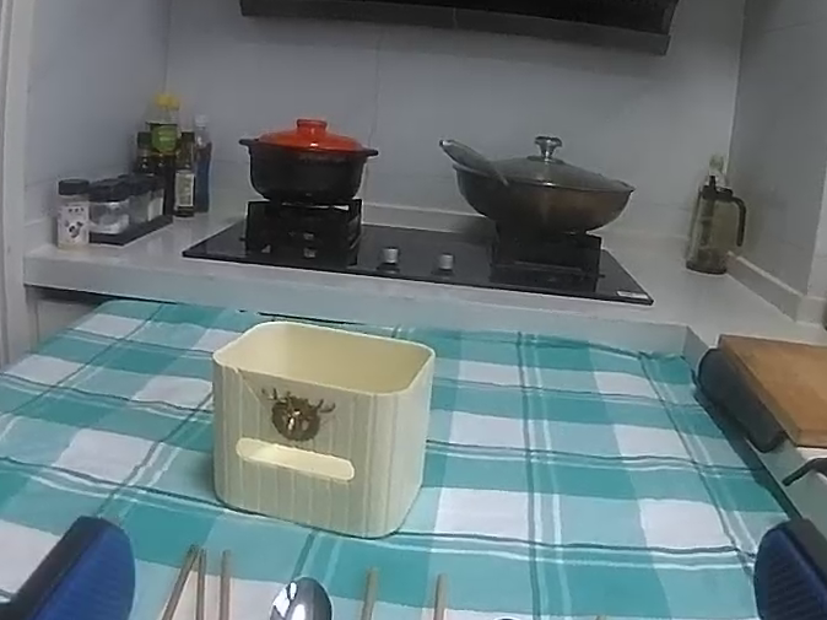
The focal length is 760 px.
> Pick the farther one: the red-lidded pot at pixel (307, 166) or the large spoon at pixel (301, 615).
The red-lidded pot, by depth.
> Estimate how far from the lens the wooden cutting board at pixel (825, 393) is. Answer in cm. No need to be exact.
I'd say 74cm.
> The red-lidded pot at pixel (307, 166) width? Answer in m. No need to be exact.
About 0.20m across.
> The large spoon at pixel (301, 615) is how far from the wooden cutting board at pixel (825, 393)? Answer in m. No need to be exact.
My estimate is 0.59m.
